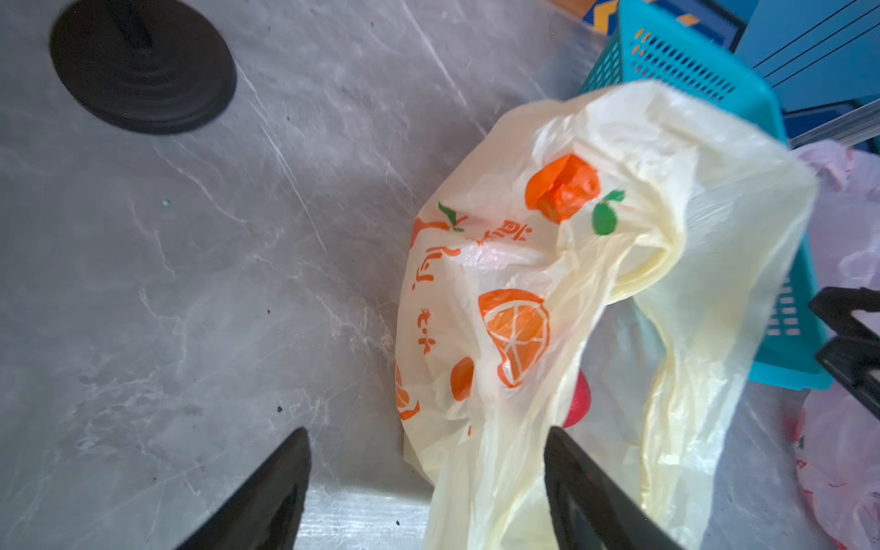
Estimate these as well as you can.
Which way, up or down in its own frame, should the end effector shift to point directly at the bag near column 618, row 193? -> up
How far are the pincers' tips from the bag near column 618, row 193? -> 5.8 in
